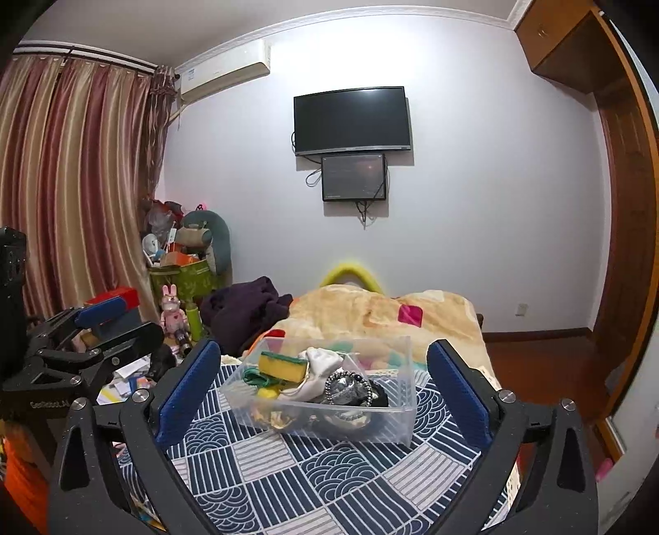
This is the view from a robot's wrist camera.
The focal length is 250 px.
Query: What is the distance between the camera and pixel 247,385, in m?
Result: Close to 0.359 meters.
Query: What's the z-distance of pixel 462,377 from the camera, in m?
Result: Somewhere near 0.078 meters.
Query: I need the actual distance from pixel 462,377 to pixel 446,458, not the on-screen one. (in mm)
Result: Just about 248 millimeters.
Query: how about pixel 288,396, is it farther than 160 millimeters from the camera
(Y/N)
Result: Y.
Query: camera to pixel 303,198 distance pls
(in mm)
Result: Maybe 1651 millimeters.
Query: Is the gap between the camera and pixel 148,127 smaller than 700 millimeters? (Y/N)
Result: N.
